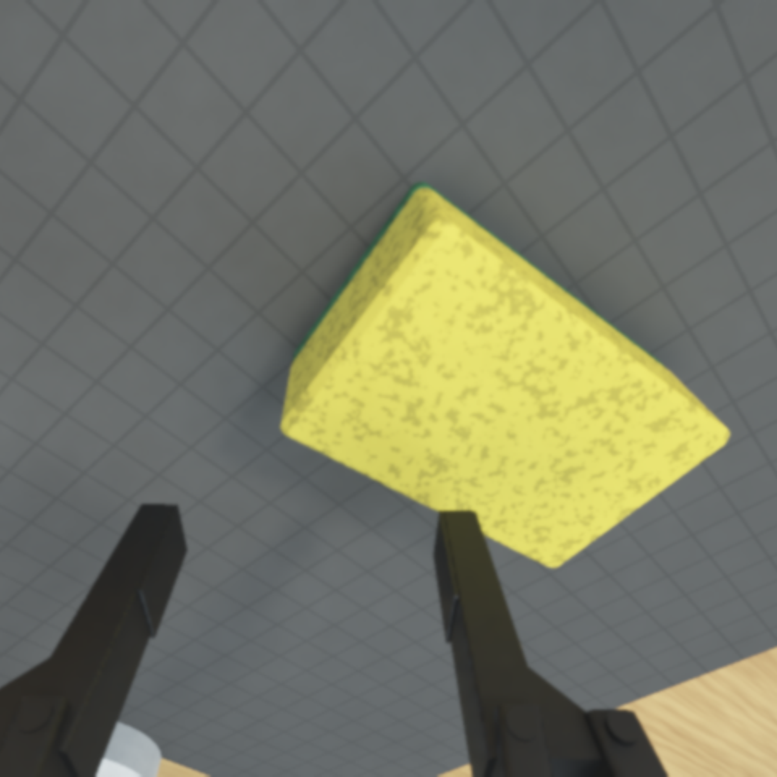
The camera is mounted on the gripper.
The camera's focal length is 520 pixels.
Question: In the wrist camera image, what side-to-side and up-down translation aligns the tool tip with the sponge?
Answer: Right: 4.1 centimetres, then up: 3.2 centimetres

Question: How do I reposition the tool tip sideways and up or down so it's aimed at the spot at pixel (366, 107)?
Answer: Right: 1.3 centimetres, then up: 8.5 centimetres

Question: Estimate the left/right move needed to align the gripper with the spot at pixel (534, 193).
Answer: Right: 5.5 centimetres

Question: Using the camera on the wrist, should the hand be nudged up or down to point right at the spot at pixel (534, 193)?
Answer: Up

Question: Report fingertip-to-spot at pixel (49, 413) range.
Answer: 9.9 centimetres

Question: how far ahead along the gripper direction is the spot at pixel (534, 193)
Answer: 4.9 centimetres

